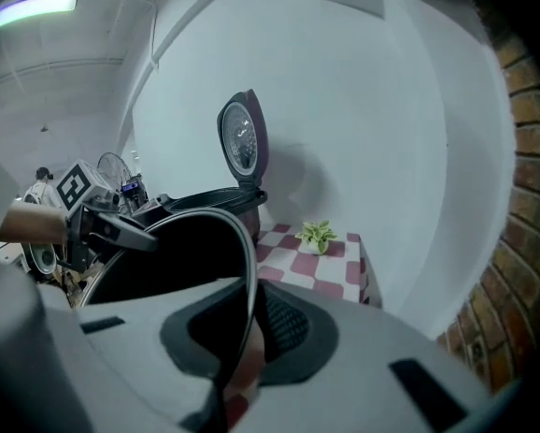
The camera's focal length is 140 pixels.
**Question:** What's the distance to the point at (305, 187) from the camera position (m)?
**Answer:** Depth: 0.493 metres.

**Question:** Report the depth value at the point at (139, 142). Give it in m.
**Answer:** Approximately 1.132 metres.

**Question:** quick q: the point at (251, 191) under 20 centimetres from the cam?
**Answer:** No

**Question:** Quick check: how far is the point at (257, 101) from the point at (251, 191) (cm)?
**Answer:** Approximately 23.9 centimetres.

